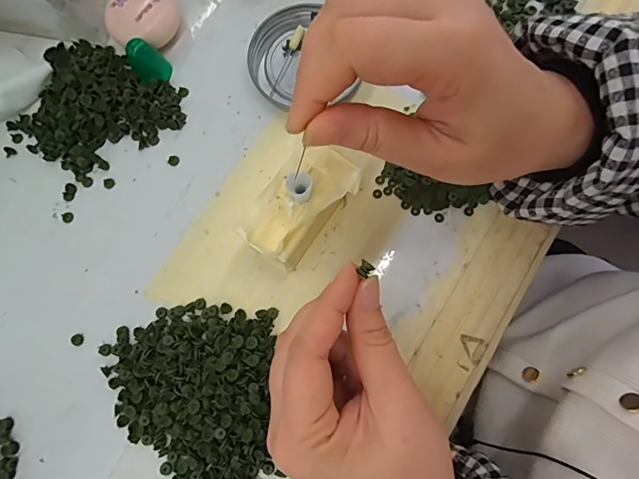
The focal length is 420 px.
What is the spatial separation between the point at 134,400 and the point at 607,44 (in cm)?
29.4

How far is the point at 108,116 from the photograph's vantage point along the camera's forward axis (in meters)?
0.282

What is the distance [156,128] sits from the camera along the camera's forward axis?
28.7 centimetres

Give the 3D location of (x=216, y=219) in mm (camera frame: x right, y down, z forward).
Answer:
(-67, -13, 272)

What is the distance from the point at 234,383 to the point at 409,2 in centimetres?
20.2

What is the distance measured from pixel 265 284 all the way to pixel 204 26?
0.190m

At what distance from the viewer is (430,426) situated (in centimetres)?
17.7

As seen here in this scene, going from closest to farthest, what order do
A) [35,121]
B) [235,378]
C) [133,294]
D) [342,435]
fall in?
[342,435], [235,378], [133,294], [35,121]

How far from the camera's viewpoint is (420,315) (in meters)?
0.252

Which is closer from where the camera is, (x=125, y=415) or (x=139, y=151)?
(x=125, y=415)

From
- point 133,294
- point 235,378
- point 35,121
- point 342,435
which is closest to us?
point 342,435

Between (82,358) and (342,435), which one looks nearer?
(342,435)

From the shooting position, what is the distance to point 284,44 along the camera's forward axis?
0.297 meters

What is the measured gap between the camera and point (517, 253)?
0.837ft

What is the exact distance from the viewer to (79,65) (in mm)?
292

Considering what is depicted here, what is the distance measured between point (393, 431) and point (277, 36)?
0.263m

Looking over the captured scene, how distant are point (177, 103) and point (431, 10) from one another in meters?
0.196

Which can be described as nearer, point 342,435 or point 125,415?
point 342,435

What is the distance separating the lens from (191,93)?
0.295 meters

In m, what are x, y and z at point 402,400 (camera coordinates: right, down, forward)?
(0.035, 0.068, 0.173)

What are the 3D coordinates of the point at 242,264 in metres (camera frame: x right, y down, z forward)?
(-0.048, 0.016, 0.264)

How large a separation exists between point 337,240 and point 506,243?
0.106 metres

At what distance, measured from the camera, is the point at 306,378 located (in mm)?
167
